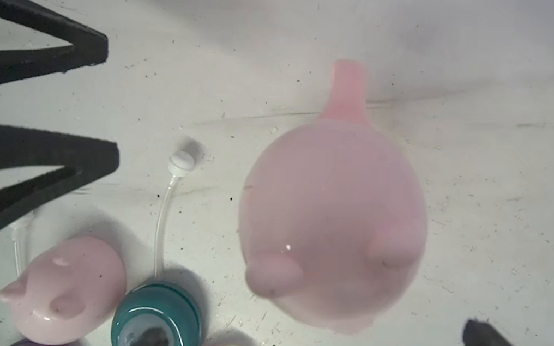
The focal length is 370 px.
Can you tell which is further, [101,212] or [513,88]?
[101,212]

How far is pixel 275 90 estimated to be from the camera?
0.939 feet

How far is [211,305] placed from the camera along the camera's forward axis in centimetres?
30.8

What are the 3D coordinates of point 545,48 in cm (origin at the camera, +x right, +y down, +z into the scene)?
(20.4, -8.8, 25.2)

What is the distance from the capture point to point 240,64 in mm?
289

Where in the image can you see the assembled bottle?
(332, 219)

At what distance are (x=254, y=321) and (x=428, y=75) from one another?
0.225m

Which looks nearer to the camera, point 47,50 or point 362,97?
point 47,50

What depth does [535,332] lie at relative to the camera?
0.272 m

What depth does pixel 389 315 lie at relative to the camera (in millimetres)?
287

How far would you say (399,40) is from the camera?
268 millimetres

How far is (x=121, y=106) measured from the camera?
1.004 ft

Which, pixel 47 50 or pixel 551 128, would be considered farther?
pixel 551 128

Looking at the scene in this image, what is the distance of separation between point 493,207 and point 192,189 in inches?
9.25

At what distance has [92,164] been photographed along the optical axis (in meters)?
0.160

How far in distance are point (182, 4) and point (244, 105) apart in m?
0.090

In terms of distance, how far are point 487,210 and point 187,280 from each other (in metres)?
0.240

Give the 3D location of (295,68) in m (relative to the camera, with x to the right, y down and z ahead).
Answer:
(0.015, -0.077, 0.282)
